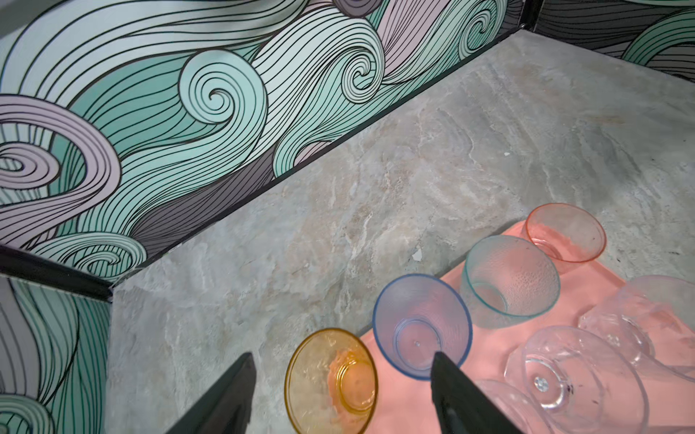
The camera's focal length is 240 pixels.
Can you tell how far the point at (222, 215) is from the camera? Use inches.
The camera sees the point at (222, 215) at a depth of 22.6 in.
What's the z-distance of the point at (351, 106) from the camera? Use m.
Looking through the camera, the point at (351, 106) is about 0.579 m away.
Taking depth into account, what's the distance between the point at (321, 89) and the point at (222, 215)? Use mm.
A straight line from the point at (321, 89) to the point at (222, 215) would be 350 mm long.
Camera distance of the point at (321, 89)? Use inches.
The point at (321, 89) appears at a camera distance of 20.5 in.
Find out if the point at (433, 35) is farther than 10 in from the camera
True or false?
true
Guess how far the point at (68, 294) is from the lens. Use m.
The distance between the lens and the point at (68, 294) is 0.493 m.
